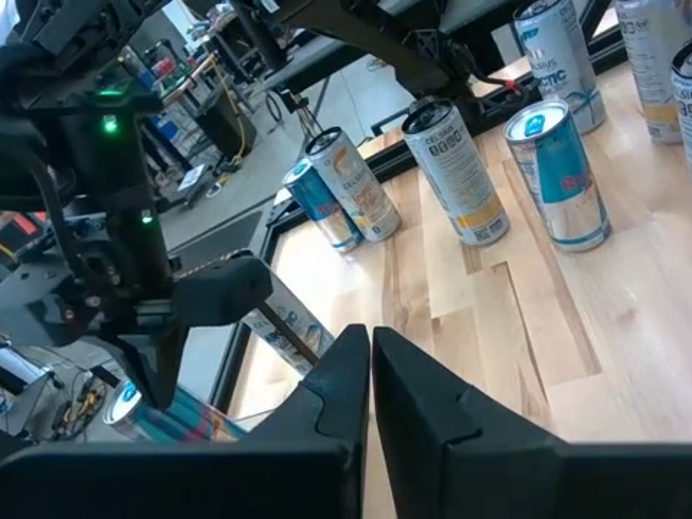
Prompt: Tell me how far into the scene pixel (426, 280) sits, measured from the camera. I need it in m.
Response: 0.536

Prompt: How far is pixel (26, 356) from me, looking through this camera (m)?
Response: 3.223

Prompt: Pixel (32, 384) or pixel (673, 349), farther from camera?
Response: pixel (32, 384)

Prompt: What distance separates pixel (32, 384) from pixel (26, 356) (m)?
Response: 0.213

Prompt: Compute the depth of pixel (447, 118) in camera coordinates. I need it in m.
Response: 0.441

